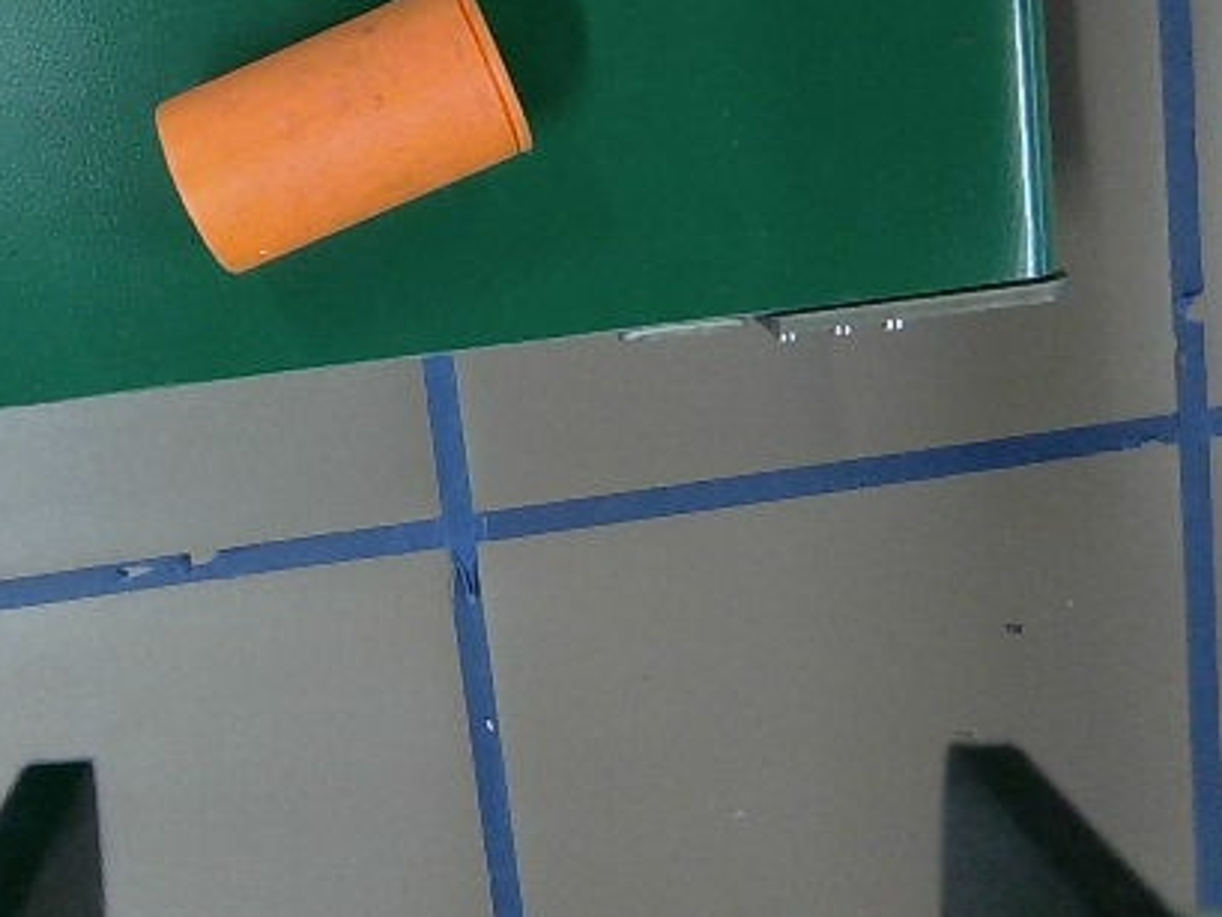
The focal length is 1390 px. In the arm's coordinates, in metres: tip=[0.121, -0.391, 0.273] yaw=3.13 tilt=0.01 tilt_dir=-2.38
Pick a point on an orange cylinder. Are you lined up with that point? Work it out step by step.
Orange cylinder: at (386, 106)
Where the gripper would land: (445, 371)
Gap right in the picture ≈ -0.015 m
Gap up in the picture ≈ 0.082 m
Picture right, in the arm's axes = (cos(yaw), sin(yaw)) = (cos(3.13), sin(3.13)) = (-1.000, 0.012)
Picture up, in the arm's axes = (-sin(yaw), cos(yaw)) = (-0.012, -1.000)
Move = gap right × picture right + gap up × picture up = -0.015 × (-1.000, 0.012) + 0.082 × (-0.012, -1.000) = (0.014, -0.082) m
New position = tip + move = (0.121, -0.391) + (0.014, -0.082) = (0.135, -0.473) m
Length of the move = √(0.014² + (-0.082)²) = 0.083 m
Lined up (within 0.02 m)? 0.083 ≥ 0.02, so no
